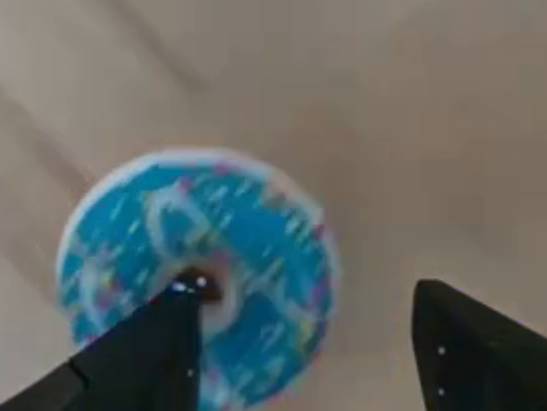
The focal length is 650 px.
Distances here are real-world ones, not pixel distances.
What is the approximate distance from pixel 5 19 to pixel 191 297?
0.199 ft

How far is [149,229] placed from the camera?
103 millimetres

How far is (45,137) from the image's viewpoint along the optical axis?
118mm

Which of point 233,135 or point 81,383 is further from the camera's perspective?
point 233,135

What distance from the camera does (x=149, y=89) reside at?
11.5 cm

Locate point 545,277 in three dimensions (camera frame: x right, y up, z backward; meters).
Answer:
(0.051, -0.013, -0.123)

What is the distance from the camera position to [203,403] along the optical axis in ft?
0.360

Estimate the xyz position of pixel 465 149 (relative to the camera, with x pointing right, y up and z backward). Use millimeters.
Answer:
(34, 10, -116)

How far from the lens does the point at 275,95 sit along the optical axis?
0.114m

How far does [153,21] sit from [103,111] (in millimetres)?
18

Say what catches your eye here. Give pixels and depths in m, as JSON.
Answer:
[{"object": "tiny blue donut", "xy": [265, 335], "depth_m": 0.107}]

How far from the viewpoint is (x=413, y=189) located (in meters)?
0.118

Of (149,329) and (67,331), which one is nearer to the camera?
(149,329)

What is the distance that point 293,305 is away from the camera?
10.5 centimetres

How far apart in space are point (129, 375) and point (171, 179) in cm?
4.0

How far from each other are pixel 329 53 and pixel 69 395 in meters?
0.072

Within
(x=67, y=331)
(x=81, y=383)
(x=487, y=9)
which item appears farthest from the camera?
(x=67, y=331)

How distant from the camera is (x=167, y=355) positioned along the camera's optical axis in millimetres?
76
